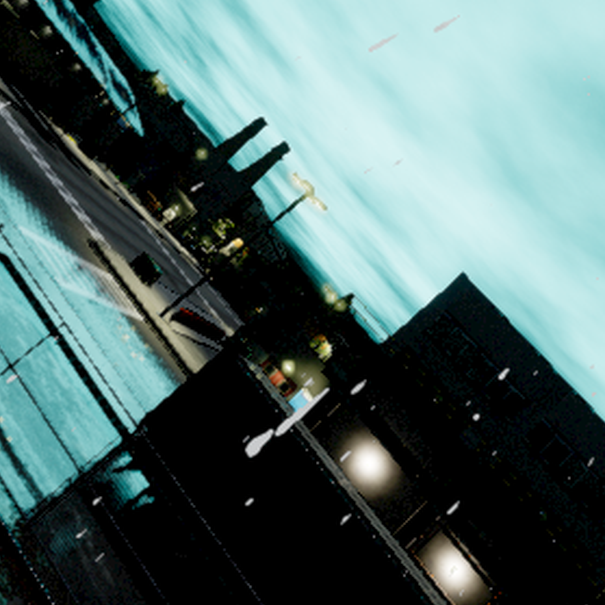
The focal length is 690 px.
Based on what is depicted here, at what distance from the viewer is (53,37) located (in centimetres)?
6170

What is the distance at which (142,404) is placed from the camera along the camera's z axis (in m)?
20.8

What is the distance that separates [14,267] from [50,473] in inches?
288

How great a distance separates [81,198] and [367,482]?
24.1m

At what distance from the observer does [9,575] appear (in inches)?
374

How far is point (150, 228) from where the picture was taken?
248 feet

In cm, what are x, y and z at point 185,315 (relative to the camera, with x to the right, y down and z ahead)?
(-657, 37, 3934)

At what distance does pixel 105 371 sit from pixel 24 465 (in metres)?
6.82

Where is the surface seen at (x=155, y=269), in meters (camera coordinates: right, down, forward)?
(-8.14, -2.09, 38.27)

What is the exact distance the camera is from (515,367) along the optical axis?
1674 inches

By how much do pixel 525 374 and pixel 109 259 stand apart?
81.6 ft

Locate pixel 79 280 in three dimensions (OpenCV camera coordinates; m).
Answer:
(-8.38, -1.02, 26.11)

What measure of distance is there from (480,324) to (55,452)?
3255 cm

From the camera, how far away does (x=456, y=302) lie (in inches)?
1705

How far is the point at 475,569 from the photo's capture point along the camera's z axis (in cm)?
3945

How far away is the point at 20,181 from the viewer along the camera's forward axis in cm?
2934

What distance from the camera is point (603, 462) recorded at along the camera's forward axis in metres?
41.5
